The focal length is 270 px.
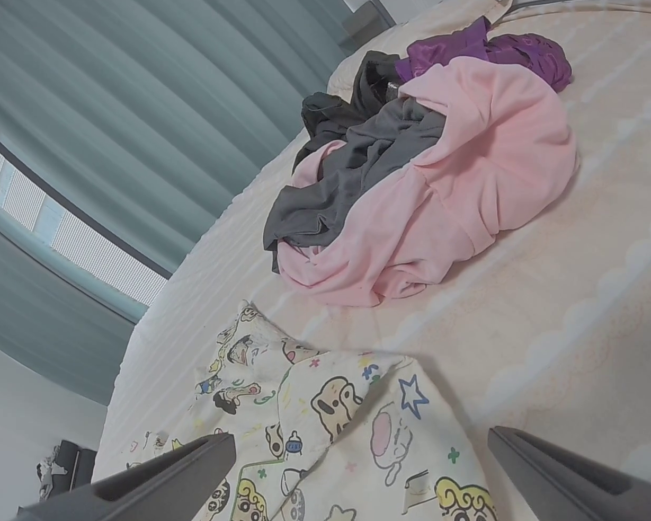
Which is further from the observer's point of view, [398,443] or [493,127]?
[493,127]

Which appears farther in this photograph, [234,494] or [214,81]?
[214,81]

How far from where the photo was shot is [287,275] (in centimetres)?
32.5

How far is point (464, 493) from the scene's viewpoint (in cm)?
9.4

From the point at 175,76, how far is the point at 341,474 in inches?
63.43

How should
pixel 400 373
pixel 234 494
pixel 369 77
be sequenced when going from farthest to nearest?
pixel 369 77
pixel 234 494
pixel 400 373

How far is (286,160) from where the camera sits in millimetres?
858

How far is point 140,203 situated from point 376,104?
151.1 cm

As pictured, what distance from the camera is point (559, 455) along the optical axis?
45 millimetres

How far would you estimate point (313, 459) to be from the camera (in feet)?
0.538

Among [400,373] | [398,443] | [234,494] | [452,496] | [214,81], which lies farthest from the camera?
[214,81]

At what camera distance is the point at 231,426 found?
0.252 meters

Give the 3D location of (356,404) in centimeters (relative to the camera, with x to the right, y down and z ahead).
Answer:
(1.8, 9.0, 15.7)

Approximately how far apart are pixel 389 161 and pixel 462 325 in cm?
14.0

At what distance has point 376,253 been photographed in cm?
21.6

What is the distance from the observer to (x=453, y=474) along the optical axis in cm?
10.4

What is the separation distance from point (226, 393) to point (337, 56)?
164.2 centimetres

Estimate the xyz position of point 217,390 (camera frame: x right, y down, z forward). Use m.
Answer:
(-0.126, 0.143, 0.280)

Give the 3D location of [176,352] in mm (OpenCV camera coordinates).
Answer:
(-332, 191, 544)

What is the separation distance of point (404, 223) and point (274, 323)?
0.201 metres

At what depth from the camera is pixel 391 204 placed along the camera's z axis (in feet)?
0.661

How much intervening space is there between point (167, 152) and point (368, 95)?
1.343 meters

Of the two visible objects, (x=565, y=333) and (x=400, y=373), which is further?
(x=400, y=373)
